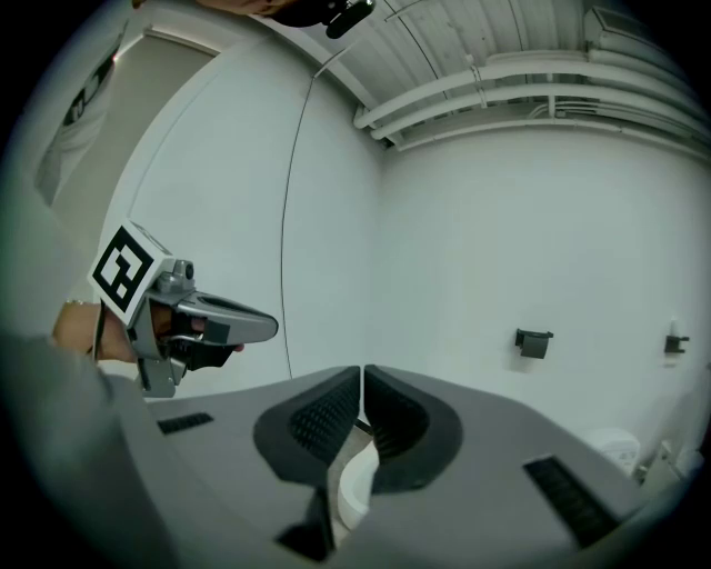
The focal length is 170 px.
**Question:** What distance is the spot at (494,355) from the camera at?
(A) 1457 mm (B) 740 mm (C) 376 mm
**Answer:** B

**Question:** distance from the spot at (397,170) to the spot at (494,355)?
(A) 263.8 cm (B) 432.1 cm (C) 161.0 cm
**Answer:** C

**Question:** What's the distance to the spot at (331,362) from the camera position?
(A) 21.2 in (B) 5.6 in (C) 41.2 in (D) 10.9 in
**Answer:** C

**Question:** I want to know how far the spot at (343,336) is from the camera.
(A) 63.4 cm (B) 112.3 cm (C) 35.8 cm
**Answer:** B

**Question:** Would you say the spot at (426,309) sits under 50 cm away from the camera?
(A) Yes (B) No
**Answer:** B

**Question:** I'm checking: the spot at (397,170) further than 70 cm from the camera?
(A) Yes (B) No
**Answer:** A

